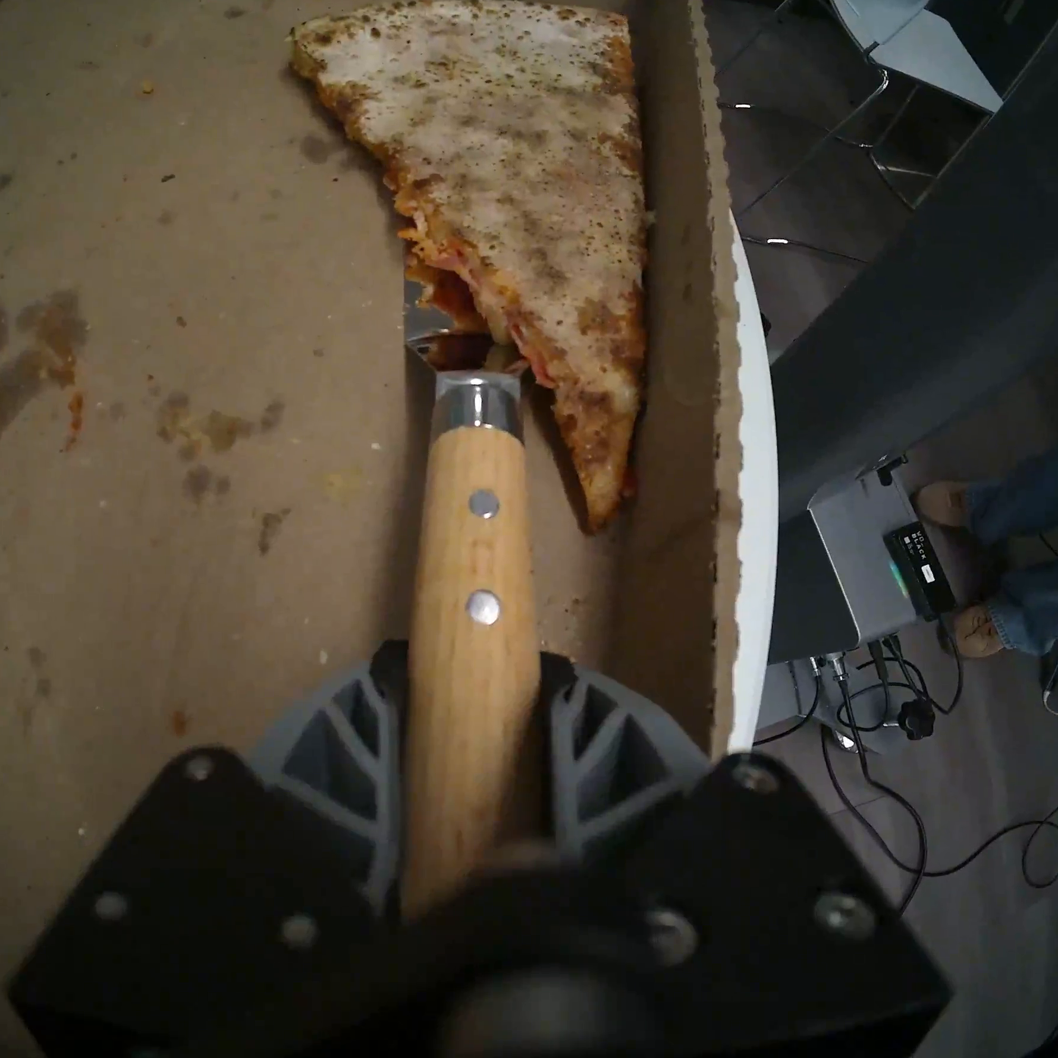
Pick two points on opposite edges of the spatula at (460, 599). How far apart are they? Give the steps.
Physical span ~ 2.4 cm
Edge pixels: (414, 599), (534, 600)
Span in the image = sqrt((534 - 414)**2 + (600 - 599)**2) = 120 px
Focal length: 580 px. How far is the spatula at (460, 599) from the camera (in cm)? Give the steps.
Depth = focal length * physical span / span in the image = 580 * 2.4 / 120 = 11.6 cm
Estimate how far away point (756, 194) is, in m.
1.309
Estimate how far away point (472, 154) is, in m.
0.177
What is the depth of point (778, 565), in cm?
67.7
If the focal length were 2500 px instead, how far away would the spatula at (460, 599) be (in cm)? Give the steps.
Depth = focal length * physical span / span in the image = 2500 * 2.4 / 120 = 50.0 cm
